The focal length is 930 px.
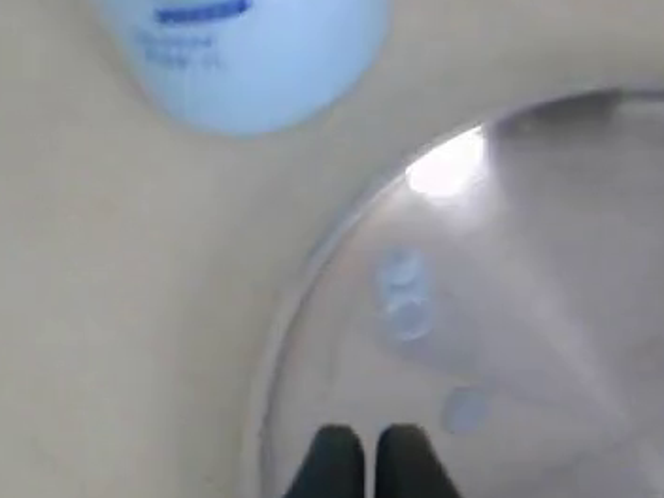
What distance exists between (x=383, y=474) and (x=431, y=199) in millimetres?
185

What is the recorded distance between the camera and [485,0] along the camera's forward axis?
0.323m

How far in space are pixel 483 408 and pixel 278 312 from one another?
69 mm

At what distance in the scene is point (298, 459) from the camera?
0.257 m

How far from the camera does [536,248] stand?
0.274 meters

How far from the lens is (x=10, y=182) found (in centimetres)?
33.2

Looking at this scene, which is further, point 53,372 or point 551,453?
point 53,372

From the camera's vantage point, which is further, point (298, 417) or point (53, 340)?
point (53, 340)

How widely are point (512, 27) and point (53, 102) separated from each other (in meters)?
0.166

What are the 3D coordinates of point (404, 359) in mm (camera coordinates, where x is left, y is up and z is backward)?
(-21, -32, -269)

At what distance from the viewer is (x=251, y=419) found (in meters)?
0.271

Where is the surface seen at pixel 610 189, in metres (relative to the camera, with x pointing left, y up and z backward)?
(-0.083, 0.018, -0.273)

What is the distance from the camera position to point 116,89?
341mm

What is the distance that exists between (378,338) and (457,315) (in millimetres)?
24

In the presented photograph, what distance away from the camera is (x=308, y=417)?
0.263 metres

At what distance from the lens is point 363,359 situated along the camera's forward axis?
270 mm

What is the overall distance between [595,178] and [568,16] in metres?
0.069

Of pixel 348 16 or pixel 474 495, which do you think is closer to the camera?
pixel 474 495

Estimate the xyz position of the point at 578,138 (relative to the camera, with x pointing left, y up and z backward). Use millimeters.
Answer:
(-74, 33, -276)

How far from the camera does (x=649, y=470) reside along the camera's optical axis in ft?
0.797

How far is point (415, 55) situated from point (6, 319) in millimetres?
161
